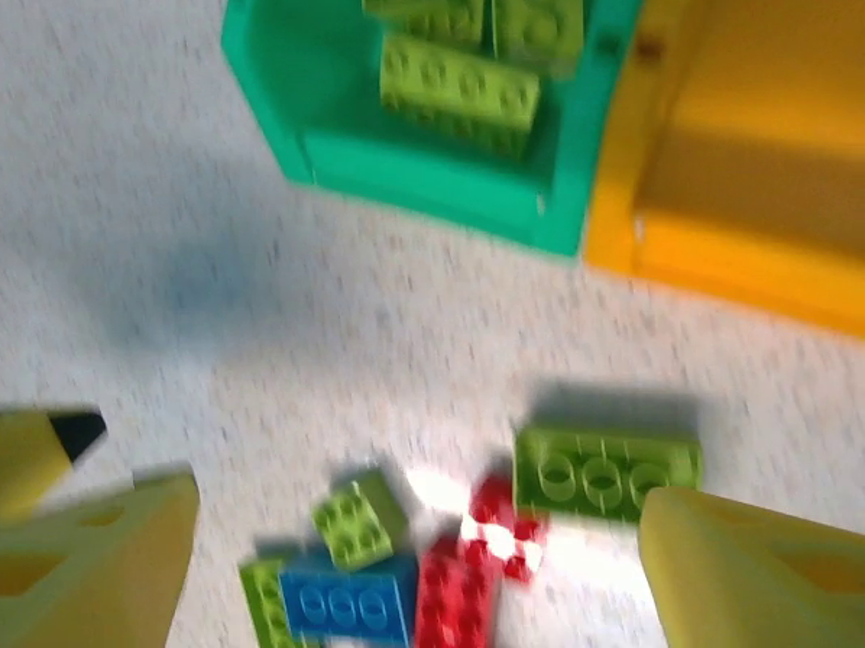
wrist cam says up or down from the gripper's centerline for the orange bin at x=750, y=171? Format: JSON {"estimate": "up"}
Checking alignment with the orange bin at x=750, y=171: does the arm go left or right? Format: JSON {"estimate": "right"}
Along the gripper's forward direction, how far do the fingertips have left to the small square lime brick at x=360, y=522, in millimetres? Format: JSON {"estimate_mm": 113}
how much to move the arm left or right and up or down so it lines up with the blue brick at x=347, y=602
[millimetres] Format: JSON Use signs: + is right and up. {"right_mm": -27, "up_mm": -161}
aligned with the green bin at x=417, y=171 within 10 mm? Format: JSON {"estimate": false}
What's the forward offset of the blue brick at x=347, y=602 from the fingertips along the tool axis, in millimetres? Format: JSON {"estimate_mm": 101}
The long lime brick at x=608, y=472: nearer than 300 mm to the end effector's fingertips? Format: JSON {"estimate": true}
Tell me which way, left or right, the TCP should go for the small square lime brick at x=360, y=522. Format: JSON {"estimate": "left"}
